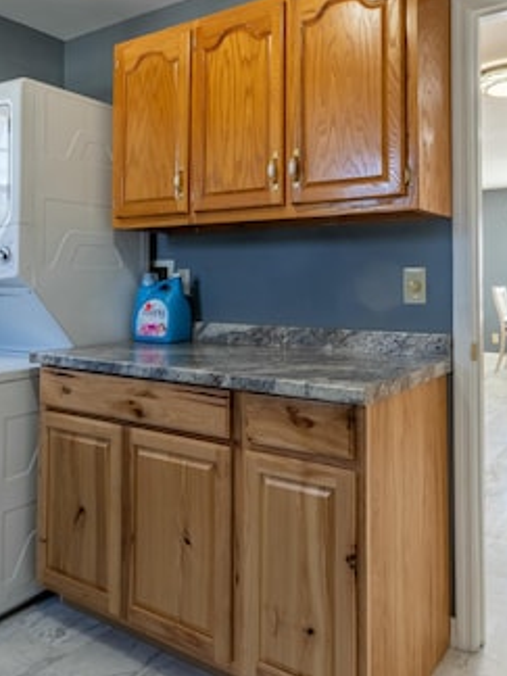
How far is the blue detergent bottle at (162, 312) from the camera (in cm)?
239.8
